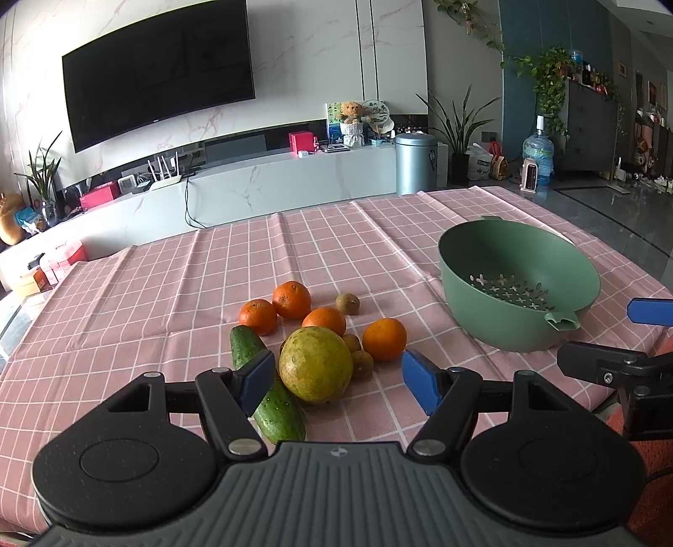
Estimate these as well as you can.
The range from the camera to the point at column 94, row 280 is 19.6 in.
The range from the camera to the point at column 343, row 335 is 12.2 in.
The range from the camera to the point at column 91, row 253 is 60.0 in.
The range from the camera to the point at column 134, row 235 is 62.3 in.
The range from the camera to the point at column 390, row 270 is 17.6 in.
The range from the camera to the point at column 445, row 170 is 77.4 in.
